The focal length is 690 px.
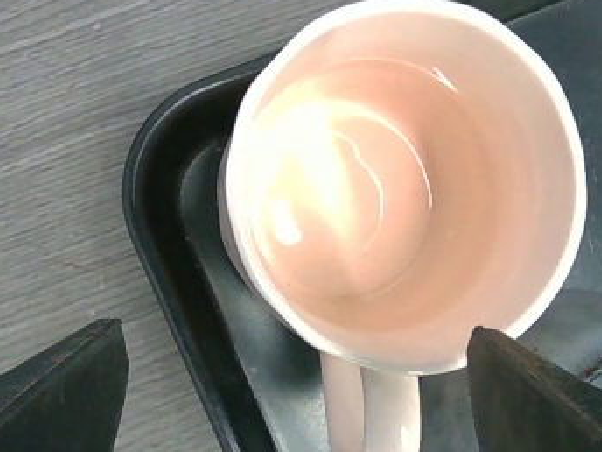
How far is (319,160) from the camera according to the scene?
0.234 m

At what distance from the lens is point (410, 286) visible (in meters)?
0.222

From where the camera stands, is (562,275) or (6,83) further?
(6,83)

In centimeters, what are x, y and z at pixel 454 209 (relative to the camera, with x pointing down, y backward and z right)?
(-0.5, -21.5, 4.8)

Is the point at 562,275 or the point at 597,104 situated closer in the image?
the point at 562,275

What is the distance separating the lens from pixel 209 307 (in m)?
0.237

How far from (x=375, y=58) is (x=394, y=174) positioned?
0.056 meters

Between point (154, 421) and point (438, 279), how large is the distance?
10.9 cm

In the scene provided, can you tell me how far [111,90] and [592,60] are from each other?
17.8 cm

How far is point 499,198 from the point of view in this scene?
189 millimetres

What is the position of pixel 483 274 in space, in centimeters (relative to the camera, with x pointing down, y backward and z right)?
(1.3, -18.4, 4.9)

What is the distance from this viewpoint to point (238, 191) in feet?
0.500

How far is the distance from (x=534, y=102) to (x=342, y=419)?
0.314ft

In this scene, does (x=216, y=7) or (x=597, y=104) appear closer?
(x=216, y=7)

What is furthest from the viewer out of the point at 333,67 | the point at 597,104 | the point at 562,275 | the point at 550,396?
the point at 597,104

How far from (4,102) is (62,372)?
0.148 m

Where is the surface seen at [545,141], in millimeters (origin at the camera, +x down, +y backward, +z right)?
(-21, -171, 61)

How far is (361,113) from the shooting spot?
0.760 ft

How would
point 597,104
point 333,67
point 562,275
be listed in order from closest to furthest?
point 562,275
point 333,67
point 597,104

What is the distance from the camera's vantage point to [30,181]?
0.230 metres

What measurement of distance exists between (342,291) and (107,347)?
4.47 inches

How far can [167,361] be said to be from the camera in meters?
0.236

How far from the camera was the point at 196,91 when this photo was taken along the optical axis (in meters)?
0.216
